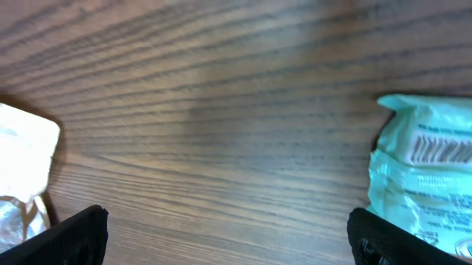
Is the gripper lined up with the teal packet at (420, 168) to within 4 centimetres? (Y/N)
N
